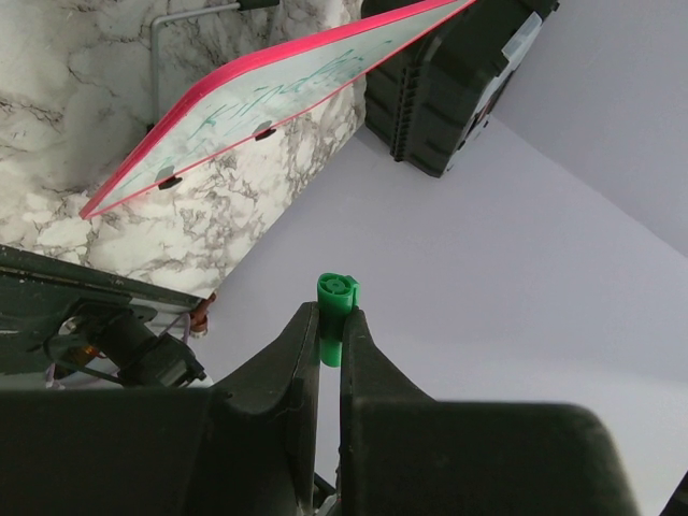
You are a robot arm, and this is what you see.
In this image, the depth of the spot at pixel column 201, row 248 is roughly 68.6 centimeters.
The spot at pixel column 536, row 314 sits 88.2 centimeters from the camera.
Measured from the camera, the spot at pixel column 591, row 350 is 86.4 centimeters away.
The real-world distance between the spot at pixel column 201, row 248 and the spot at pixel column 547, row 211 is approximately 72.3 centimeters.
